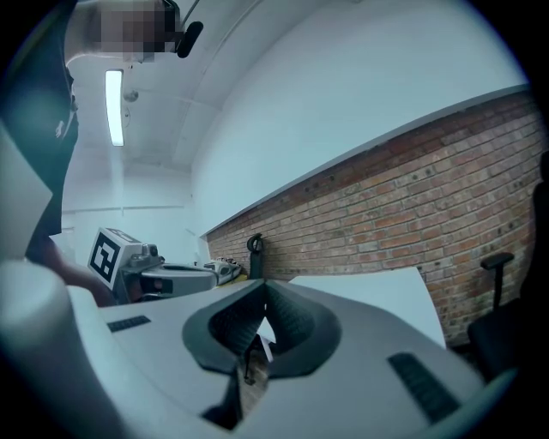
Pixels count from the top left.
Prompt: What's the camera's distance to the spot at (204, 289)?
Response: 154 mm.

Prompt: For the table @ (377, 291) and the spot at (286, 293), how much farther from the camera is the first?
Response: 352 mm.

Prompt: Determine the distance from the spot at (204, 289) to the table @ (377, 291).
Response: 662 mm.

Prompt: Need depth of the spot at (208, 300) from the camera.
Response: 68 mm.

Prompt: What's the depth to the spot at (304, 319)?
Response: 65 mm.

Prompt: distance the spot at (188, 171) and the spot at (286, 293)
Response: 3197 mm.

Prompt: Is the spot at (185, 206) less than 930 mm from the camera? True or false?
Response: False.

